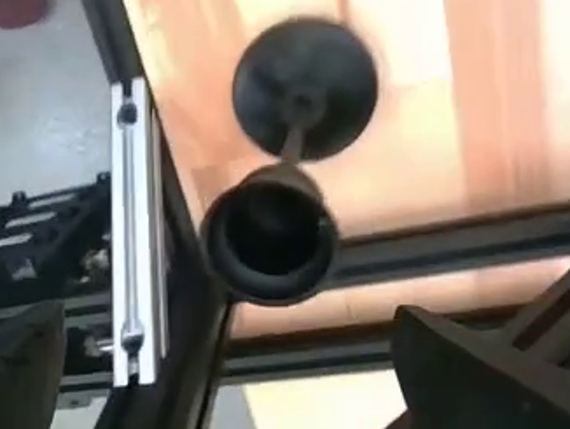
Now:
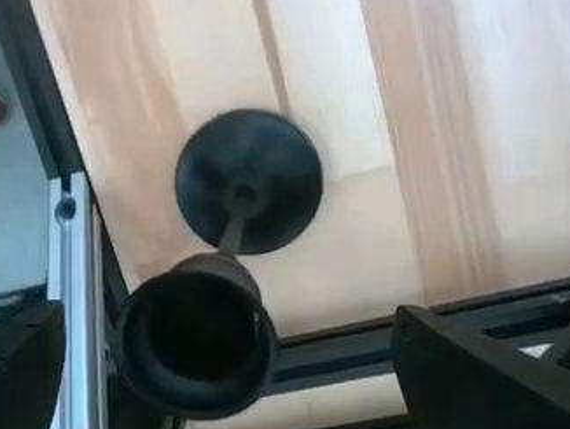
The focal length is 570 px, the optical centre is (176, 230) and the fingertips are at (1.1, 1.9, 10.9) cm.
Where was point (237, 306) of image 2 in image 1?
[305, 211]
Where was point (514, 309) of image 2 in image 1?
[555, 221]
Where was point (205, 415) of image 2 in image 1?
[271, 303]
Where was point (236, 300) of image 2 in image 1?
[304, 206]
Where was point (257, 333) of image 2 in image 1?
[322, 236]
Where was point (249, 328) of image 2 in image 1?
[314, 231]
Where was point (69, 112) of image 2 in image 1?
[129, 17]
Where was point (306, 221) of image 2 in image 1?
[359, 130]
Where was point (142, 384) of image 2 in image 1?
[219, 274]
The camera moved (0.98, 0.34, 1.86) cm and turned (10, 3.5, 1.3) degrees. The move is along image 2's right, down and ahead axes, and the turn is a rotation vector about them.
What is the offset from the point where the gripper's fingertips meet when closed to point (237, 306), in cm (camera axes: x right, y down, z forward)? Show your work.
Same point in image 1: (305, 211)
Lens distortion: small
Without the rotation = (305, 211) rotated by (-10, -3.5, -1.3) degrees = (270, 308)
Parallax in x = 270 - 237 = 33 px
Pixels from centre = 270 - 176 = 94 px
Depth = (focal length * move right - pixels from centre * move ahead) / parallax = (570 * 0.98 - 94 * 1.86) / 33 = (558.6 - 174.84) / 33 = 383.76 / 33 = 11.6 cm
Right of the camera = (x - centre x) * depth / focal length = (237 - 176) * 11.6 / 570 = 1.2 cm
Down from the camera = (y - centre y) * depth / focal length = (306 - 230) * 11.6 / 570 = 1.5 cm
From the fingertips = (right, down, depth) - fingertips = (1.2, 1.5, 11.6) - (1.1, 1.9, 10.9) = (0.1, -0.4, 0.7) cm
Between the fingers? maybe
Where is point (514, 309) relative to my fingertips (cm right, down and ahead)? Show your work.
Same point in image 1: (555, 221)
Lens distortion: small
Without the rotation = (555, 221) rotated by (-10, -3.5, -1.3) degrees = (511, 312)
Parallax in x = 511 - 514 = -3 px, too small to triangulate
Estimated depth ≈ 25.0 cm
Right of the camera ≈ 15.0 cm
Down from the camera ≈ 3.5 cm
From the fingertips = (right, down, depth) - fingertips = (15.0, 3.5, 25.0) - (1.1, 1.9, 10.9) = (13.9, 1.6, 14.1) cm
Between the fingers? no
